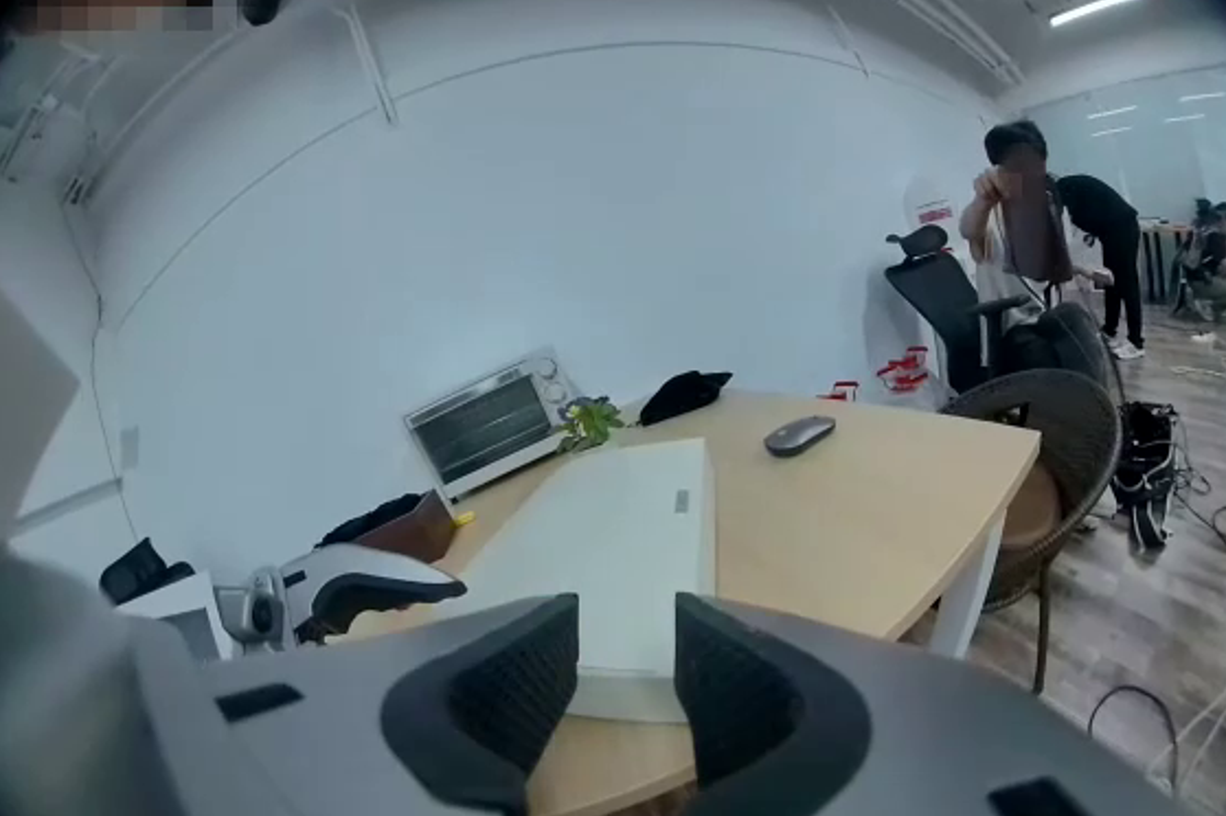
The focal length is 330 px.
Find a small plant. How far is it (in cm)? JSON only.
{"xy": [588, 420], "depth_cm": 52.6}
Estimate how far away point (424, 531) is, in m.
0.496
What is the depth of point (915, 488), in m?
0.248
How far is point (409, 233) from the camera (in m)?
0.839
